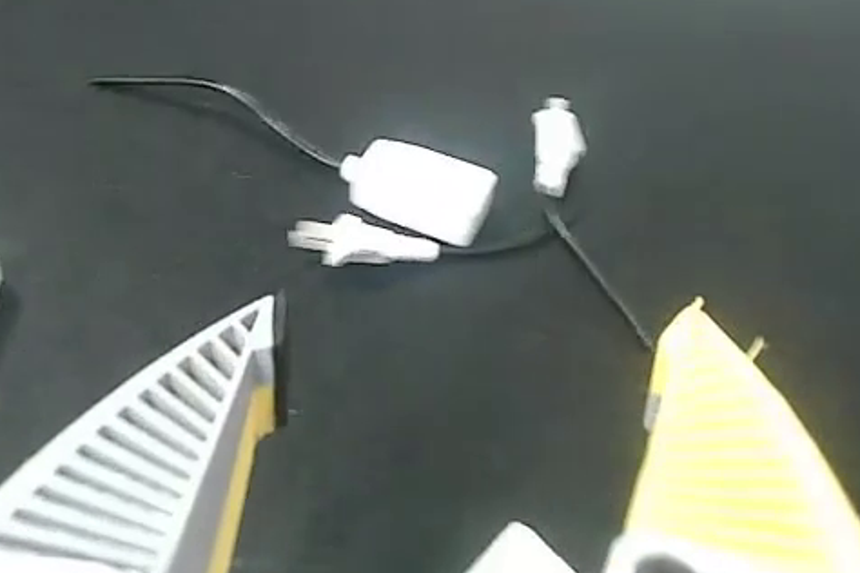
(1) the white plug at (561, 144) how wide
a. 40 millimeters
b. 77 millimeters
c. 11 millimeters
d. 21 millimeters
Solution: d
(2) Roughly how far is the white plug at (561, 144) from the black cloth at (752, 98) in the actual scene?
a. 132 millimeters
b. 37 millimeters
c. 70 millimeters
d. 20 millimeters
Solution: a
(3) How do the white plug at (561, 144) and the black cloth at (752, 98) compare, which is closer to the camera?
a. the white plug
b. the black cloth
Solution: a
